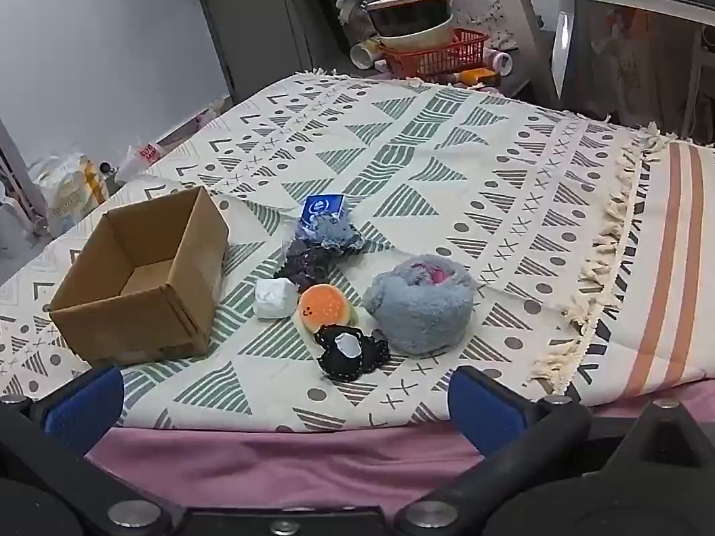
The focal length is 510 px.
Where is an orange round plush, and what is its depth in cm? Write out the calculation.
Location: (324, 305)
Edge pixels: (299, 312), (347, 300)
Size in pixels = √((347 − 299)² + (312 − 300)²) = 49 px
Actual size ≈ 4.7 cm
Depth = focal length × actual size / size in pixels = 510 × 4.7 / 49 = 48.9 cm
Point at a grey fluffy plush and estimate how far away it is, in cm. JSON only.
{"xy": [422, 314], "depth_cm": 41.7}
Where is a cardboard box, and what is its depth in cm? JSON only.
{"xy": [135, 296], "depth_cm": 46.8}
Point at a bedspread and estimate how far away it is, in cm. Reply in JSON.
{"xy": [599, 241], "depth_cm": 48.5}
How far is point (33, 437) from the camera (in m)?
0.072
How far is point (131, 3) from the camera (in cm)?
163.7
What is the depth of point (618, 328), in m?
0.383
